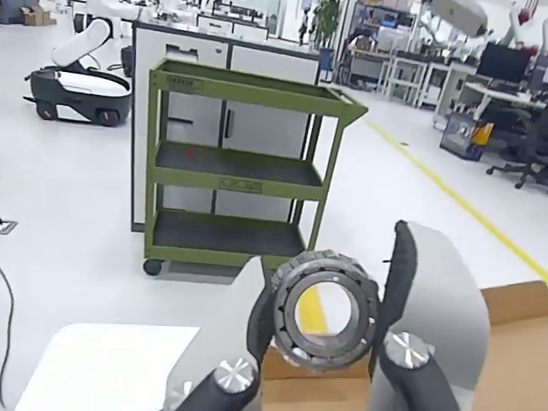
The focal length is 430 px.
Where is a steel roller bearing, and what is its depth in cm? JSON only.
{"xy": [318, 353], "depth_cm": 11.8}
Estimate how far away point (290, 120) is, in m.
1.708
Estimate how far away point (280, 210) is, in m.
1.876
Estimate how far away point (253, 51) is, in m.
1.575
